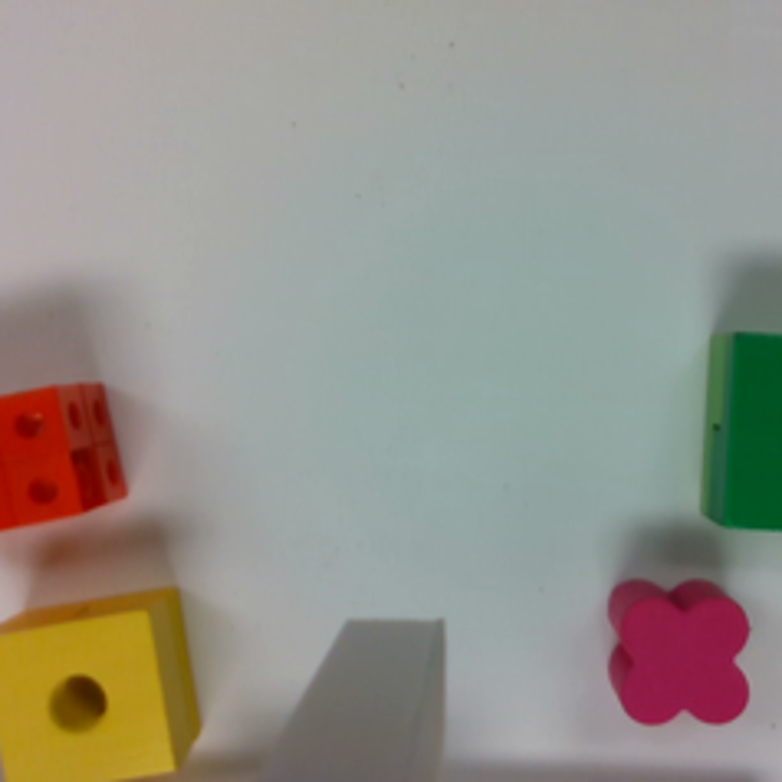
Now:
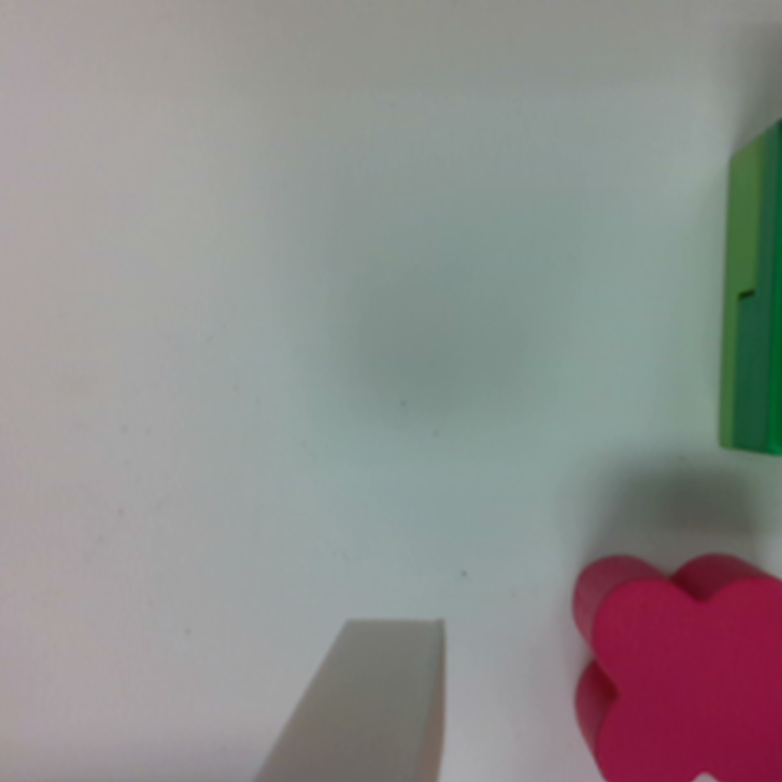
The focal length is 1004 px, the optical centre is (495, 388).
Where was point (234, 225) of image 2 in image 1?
[407, 376]
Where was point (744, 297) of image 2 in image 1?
[715, 428]
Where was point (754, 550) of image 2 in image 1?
[722, 577]
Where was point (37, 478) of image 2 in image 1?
[289, 527]
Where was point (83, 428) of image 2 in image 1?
[316, 498]
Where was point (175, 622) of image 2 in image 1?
[369, 614]
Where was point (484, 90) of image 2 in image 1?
[559, 294]
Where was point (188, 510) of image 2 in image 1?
[377, 548]
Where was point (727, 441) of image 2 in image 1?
[704, 512]
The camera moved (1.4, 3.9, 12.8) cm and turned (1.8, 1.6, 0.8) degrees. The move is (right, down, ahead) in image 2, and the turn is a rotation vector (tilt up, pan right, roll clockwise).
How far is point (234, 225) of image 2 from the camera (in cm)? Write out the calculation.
Same point in image 1: (407, 376)
Lens distortion: small
With the camera's turn undone = (407, 376) rotated by (-1.8, -1.6, -0.8) degrees = (379, 409)
Shift in y = 409 - 225 = 184 px
Pixels from centre = 409 - 388 = 21 px
Depth = (focal length * move down - pixels from centre * move ahead) / shift = (1004 * 3.9 - 21 * 12.8) / 184 = (3915.6 - 268.8) / 184 = 3646.8 / 184 = 19.8 cm
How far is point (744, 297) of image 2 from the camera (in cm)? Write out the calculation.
Same point in image 1: (715, 428)
Lens distortion: small
With the camera's turn undone = (715, 428) rotated by (-1.8, -1.6, -0.8) degrees = (687, 456)
Shift in y = 456 - 297 = 159 px
Pixels from centre = 456 - 388 = 68 px
Depth = (focal length * move down - pixels from centre * move ahead) / shift = (1004 * 3.9 - 68 * 12.8) / 159 = (3915.6 - 870.4) / 159 = 3045.2 / 159 = 19.2 cm
